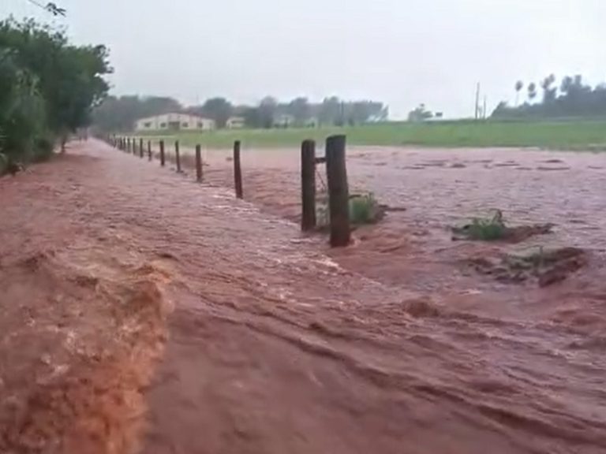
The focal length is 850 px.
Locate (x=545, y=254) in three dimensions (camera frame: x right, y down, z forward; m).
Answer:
(2.61, 0.30, 9.11)

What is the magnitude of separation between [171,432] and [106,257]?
4.98 m

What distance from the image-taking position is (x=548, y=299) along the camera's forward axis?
756 centimetres

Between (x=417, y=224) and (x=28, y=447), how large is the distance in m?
9.41

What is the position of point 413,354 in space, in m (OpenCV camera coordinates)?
(0.76, 0.87, 5.81)

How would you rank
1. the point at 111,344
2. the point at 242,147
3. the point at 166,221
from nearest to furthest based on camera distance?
the point at 111,344, the point at 166,221, the point at 242,147

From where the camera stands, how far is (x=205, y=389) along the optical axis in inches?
199

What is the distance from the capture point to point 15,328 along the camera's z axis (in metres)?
6.16

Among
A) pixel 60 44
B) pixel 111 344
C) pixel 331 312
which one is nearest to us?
pixel 111 344

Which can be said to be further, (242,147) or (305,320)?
(242,147)

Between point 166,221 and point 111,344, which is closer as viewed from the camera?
point 111,344

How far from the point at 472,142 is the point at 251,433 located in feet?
179

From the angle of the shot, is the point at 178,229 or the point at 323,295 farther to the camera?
the point at 178,229

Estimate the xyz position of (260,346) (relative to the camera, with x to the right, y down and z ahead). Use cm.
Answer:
(-29, 82, 584)

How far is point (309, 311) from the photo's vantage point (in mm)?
6867

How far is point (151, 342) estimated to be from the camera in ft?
18.9

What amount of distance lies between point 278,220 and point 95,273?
6.71m

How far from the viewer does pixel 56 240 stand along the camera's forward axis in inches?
424

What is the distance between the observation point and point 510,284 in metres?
8.26

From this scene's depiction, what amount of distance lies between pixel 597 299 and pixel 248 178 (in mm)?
21084

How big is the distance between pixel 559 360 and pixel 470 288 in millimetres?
2425

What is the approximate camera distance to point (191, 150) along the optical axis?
57.7m

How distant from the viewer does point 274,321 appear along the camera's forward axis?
6.47 metres
